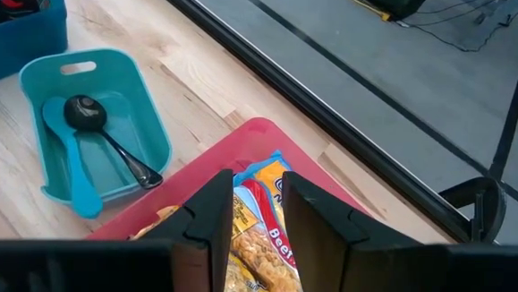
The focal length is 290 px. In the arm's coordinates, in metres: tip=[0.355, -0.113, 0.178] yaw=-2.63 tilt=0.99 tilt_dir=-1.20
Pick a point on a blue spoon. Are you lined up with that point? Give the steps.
Blue spoon: at (87, 202)
Going straight down, the gripper lands at: (198, 272)
Offset right in the image: about -0.088 m
Offset up in the image: about 0.027 m
Image right, in the arm's axes = (cos(yaw), sin(yaw)) = (cos(-2.63), sin(-2.63)) = (-0.872, -0.490)
Image up, in the arm's axes = (-sin(yaw), cos(yaw)) = (0.490, -0.872)
Move = offset right * image right + offset up * image up = -0.088 * (-0.872, -0.490) + 0.027 * (0.490, -0.872) = (0.090, 0.020) m
New position = tip + move = (0.355, -0.113) + (0.090, 0.020) = (0.445, -0.093) m
Length of the move = sqrt(0.090^2 + 0.020^2) = 0.092 m
Lined up (within 0.02 m)? 0.092 >= 0.02, so no
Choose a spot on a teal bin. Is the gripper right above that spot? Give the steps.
Teal bin: at (103, 77)
Going straight down, the gripper lands at: (198, 272)
Offset right in the image: about -0.124 m
Offset up in the image: about 0.188 m
Image right, in the arm's axes = (cos(yaw), sin(yaw)) = (cos(-2.63), sin(-2.63)) = (-0.872, -0.490)
Image up, in the arm's axes = (-sin(yaw), cos(yaw)) = (0.490, -0.872)
Move = offset right * image right + offset up * image up = -0.124 * (-0.872, -0.490) + 0.188 * (0.490, -0.872) = (0.200, -0.103) m
New position = tip + move = (0.355, -0.113) + (0.200, -0.103) = (0.555, -0.216) m
Length of the move = sqrt(0.200^2 + (-0.103)^2) = 0.225 m
Lined up (within 0.02 m)? 0.225 >= 0.02, so no
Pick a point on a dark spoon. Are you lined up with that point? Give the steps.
Dark spoon: at (85, 113)
Going straight down, the gripper lands at: (198, 272)
Offset right in the image: about -0.129 m
Offset up in the image: about 0.136 m
Image right, in the arm's axes = (cos(yaw), sin(yaw)) = (cos(-2.63), sin(-2.63)) = (-0.872, -0.490)
Image up, in the arm's axes = (-sin(yaw), cos(yaw)) = (0.490, -0.872)
Move = offset right * image right + offset up * image up = -0.129 * (-0.872, -0.490) + 0.136 * (0.490, -0.872) = (0.179, -0.055) m
New position = tip + move = (0.355, -0.113) + (0.179, -0.055) = (0.534, -0.168) m
Length of the move = sqrt(0.179^2 + (-0.055)^2) = 0.187 m
Lined up (within 0.02 m)? 0.187 >= 0.02, so no
